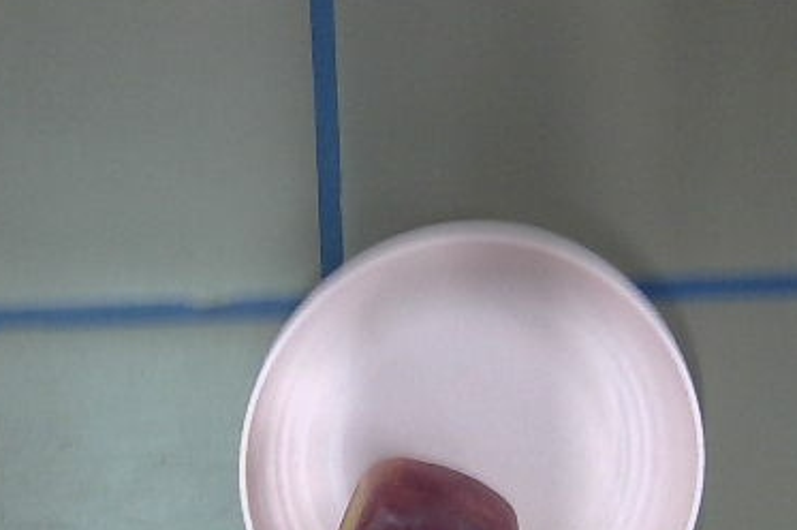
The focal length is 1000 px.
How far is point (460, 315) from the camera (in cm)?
43.4
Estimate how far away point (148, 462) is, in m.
0.445
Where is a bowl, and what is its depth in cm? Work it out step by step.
Position in the image: (477, 347)
Edge pixels: (240, 457), (704, 457)
Size in pixels = 704 - 240 = 464 px
True size ~ 19.7 cm
Depth = focal length * true size / size in pixels = 1000 * 19.7 / 464 = 42.5 cm
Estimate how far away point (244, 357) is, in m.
0.437
